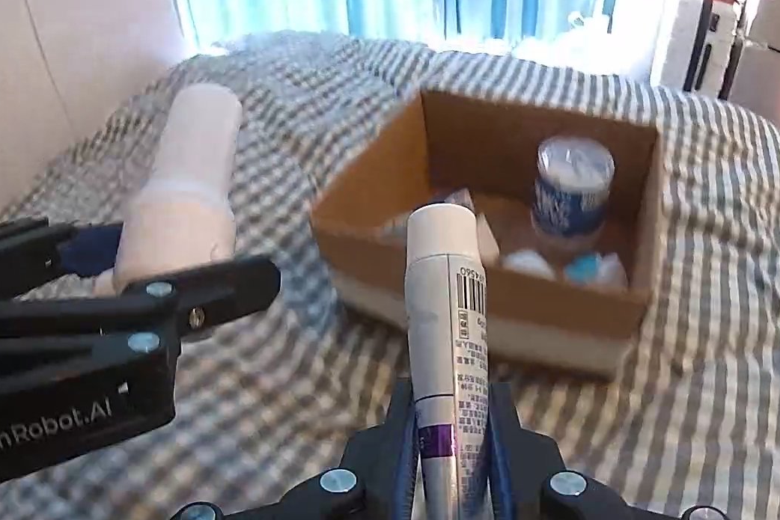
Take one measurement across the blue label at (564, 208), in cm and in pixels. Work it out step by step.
Physical span ≈ 5.7 cm
Endpoints: (535, 201), (603, 219)
Apparent span = √((603 - 535)² + (219 - 201)²) = 70 px
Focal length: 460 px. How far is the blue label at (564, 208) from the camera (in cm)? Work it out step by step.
Depth = focal length × physical span / apparent span = 460 × 5.7 / 70 = 37.5 cm
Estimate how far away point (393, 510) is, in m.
0.070
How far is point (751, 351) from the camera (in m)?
0.314
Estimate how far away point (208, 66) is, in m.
0.565
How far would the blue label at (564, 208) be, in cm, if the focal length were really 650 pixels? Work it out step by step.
Depth = focal length × physical span / apparent span = 650 × 5.7 / 70 = 52.9 cm
